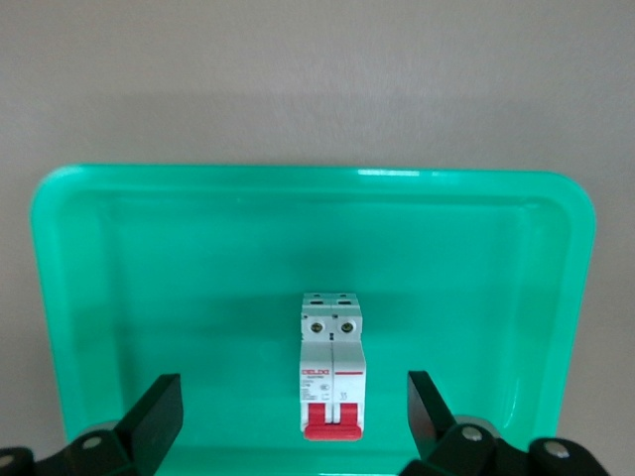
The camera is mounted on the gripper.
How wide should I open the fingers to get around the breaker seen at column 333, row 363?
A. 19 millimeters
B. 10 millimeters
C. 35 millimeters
C.
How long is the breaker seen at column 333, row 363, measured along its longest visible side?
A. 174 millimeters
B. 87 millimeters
B.
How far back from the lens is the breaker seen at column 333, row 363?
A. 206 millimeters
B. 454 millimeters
A.
